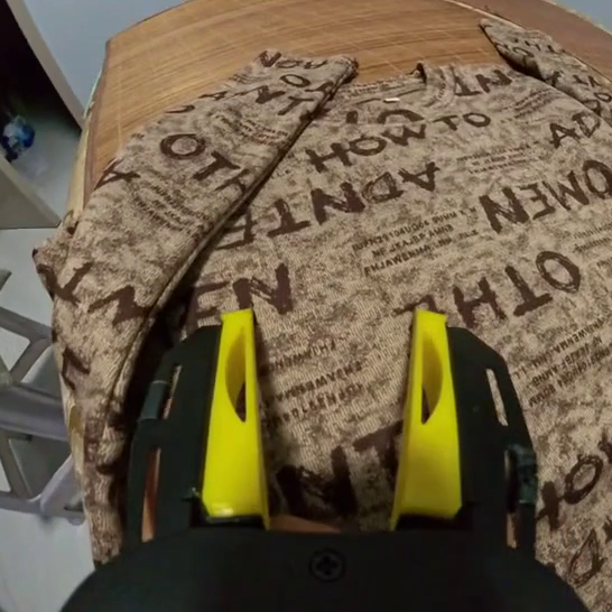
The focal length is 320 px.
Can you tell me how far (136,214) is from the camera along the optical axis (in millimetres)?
196

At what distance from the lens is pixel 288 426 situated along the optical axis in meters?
0.172

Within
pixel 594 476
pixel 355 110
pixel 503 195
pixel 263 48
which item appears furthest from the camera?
pixel 263 48

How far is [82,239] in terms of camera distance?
7.13 inches

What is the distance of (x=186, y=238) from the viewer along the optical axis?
0.202 m

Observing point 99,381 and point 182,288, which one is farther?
point 182,288

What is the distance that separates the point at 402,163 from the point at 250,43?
0.434m

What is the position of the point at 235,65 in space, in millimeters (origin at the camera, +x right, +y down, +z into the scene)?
(-113, -366, 399)

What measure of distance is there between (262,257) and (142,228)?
86 millimetres

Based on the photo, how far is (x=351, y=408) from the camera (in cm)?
17.2

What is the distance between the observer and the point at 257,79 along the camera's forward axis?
0.346m

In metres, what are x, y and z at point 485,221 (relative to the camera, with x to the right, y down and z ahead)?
(0.139, -0.068, 0.218)

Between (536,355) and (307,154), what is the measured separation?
248 millimetres

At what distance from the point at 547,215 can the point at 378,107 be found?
201 mm

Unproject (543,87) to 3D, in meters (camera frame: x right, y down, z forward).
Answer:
(0.276, -0.266, 0.257)

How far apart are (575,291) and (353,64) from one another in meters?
0.361

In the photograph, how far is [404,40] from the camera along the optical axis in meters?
0.396

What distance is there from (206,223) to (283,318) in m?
0.086

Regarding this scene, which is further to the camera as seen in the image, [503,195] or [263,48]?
[263,48]

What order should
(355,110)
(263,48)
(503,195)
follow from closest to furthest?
(503,195) → (355,110) → (263,48)

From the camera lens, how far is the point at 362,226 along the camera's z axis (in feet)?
0.746

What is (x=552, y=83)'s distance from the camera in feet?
0.915
